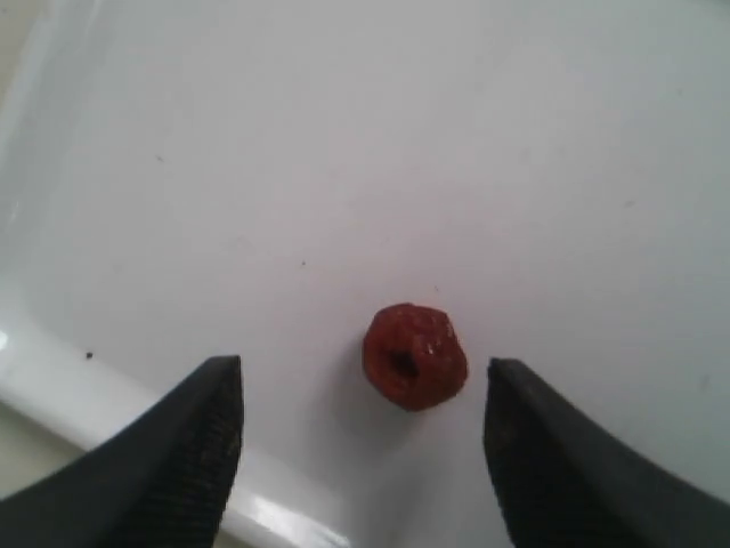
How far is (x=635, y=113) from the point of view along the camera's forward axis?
13.8 centimetres

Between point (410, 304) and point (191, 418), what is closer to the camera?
point (191, 418)

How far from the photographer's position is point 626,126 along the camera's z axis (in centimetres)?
13.9

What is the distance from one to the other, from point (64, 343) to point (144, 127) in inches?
2.60

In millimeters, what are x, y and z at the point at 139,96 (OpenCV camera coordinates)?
(-61, -41, 154)

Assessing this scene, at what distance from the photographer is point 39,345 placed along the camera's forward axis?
16.2 centimetres

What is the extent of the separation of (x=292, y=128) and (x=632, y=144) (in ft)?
0.281

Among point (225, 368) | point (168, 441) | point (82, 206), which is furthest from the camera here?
point (82, 206)

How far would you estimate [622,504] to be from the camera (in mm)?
68

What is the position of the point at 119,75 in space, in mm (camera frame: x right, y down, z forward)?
(-67, -47, 155)

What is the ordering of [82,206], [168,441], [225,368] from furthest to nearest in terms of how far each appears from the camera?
[82,206], [225,368], [168,441]

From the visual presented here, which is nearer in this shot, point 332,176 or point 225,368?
point 225,368

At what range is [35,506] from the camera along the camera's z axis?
6.5 centimetres

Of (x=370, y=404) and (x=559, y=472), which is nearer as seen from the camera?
(x=559, y=472)

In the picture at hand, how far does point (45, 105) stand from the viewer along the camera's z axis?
155 millimetres

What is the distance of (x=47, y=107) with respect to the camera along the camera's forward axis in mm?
155

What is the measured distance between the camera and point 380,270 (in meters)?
0.149

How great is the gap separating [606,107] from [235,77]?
9.5 cm

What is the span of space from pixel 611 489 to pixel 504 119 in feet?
0.310

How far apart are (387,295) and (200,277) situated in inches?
2.06

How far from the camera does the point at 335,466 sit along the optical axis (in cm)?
15.6

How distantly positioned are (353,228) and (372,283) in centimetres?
1.6

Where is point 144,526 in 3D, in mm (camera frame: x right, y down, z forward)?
(-27, 34, 70)
